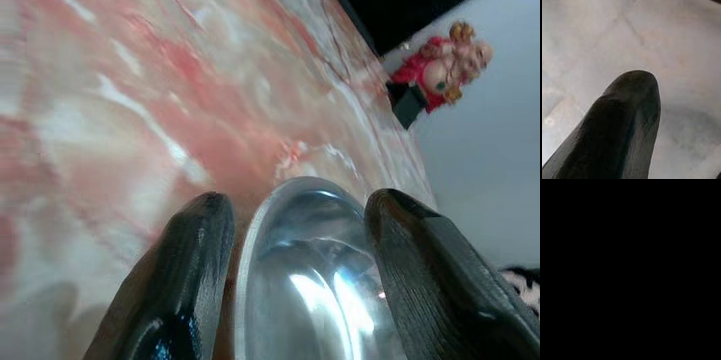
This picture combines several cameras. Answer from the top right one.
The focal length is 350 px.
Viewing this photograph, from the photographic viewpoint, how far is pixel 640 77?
9.5 centimetres

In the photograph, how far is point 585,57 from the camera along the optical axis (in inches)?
28.27

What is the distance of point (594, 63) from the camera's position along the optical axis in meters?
0.711

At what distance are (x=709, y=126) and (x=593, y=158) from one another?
0.589 metres

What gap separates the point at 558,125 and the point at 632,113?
65.9cm

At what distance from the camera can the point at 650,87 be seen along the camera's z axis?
0.305 ft

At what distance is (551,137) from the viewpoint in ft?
2.351

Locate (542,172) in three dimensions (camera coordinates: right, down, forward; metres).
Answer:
(-0.016, 0.015, 0.067)

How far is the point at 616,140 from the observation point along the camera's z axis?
0.218ft

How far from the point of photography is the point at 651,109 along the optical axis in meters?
0.091

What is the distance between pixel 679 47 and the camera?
26.09 inches

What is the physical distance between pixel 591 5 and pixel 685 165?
372 millimetres

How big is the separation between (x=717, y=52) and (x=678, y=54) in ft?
0.244

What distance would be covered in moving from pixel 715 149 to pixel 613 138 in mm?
586

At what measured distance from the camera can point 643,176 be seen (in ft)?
0.282

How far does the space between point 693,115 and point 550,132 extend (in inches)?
11.08

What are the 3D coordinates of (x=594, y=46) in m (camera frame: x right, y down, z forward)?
(-0.073, -0.086, 0.716)

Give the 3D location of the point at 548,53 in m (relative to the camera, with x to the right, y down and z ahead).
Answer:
(-0.166, -0.074, 0.744)
